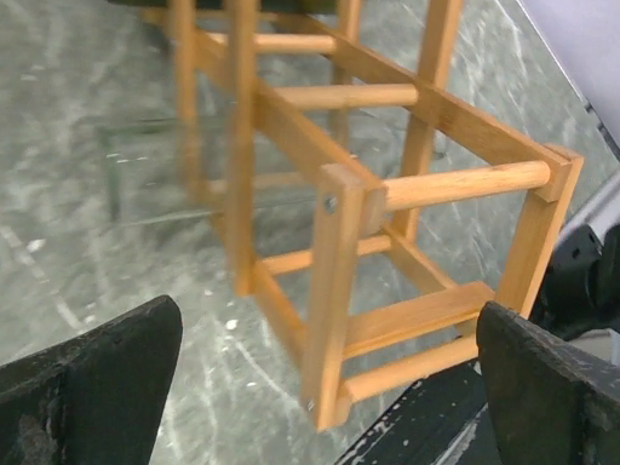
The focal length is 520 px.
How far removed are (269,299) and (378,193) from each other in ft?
0.43

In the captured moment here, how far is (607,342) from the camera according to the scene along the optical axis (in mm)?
515

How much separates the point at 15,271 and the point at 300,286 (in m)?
0.20

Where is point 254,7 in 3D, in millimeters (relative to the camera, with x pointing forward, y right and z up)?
(240, -24, 101)

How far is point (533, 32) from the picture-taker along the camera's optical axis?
62.6 centimetres

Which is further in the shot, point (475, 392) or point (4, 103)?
point (475, 392)

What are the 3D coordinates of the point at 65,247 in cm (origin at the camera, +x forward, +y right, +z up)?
(36.5, -16.4, -1.1)

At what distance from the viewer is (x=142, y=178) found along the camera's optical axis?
1.027ft

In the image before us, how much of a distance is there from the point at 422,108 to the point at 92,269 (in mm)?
244

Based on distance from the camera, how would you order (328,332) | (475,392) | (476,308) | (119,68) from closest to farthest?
(328,332)
(476,308)
(119,68)
(475,392)

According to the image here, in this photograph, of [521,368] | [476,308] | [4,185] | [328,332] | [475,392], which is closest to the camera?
[521,368]

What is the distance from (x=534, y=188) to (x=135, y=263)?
0.27m

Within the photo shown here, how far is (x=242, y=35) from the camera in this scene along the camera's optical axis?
0.24 m

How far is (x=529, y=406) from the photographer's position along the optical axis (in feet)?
0.34

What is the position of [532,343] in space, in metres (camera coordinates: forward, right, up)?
(0.104, 0.046, -0.023)

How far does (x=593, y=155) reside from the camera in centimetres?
61.2

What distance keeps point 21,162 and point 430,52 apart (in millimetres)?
279

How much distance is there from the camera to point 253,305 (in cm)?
40.4

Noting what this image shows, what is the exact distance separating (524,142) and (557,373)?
17.7cm

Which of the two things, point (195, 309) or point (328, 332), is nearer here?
point (328, 332)

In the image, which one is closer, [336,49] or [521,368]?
[521,368]

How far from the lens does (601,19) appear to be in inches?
24.30

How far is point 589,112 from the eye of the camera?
66.0 centimetres
